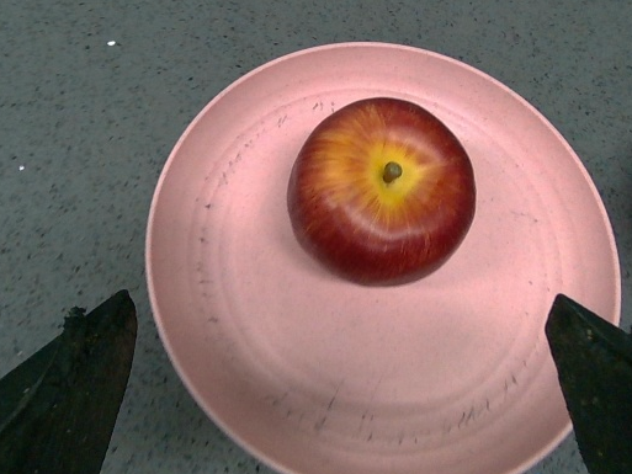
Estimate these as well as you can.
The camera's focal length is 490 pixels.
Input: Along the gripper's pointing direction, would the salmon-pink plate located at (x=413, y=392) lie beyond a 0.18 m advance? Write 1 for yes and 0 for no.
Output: 0
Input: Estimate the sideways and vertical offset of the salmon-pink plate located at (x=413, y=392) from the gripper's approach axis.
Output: 4.6 cm right, 11.3 cm down
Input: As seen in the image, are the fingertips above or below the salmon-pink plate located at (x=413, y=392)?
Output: above
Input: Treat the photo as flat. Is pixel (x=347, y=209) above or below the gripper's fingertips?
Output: above
